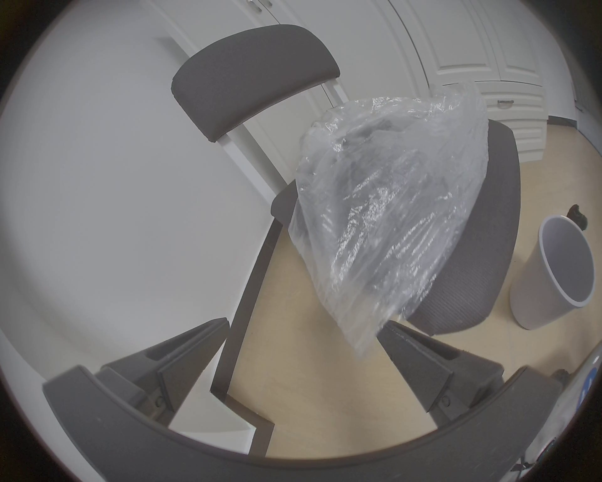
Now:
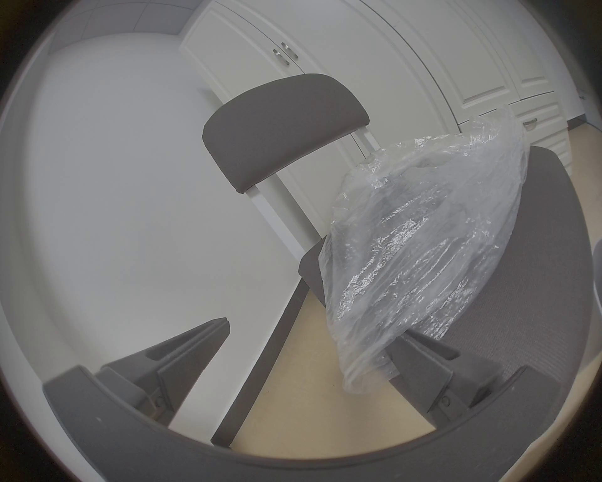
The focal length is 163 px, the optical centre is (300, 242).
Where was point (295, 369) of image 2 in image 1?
[273, 309]
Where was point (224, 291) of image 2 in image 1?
[198, 244]
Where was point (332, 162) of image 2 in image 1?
[300, 110]
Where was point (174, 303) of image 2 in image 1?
[152, 263]
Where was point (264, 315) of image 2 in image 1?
[238, 263]
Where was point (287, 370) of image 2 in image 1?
[266, 311]
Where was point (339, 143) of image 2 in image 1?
[308, 91]
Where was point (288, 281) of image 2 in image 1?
[260, 229]
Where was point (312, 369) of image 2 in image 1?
[288, 307]
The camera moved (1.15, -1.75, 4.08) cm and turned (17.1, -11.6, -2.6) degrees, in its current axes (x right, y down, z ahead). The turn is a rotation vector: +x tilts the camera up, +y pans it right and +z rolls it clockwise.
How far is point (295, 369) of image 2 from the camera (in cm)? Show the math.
Match in image 1: (273, 309)
Lens distortion: too large to triangulate
Depth ≈ 56.3 cm
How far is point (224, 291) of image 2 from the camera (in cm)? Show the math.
Match in image 1: (198, 244)
Lens distortion: too large to triangulate
Depth ≈ 61.3 cm
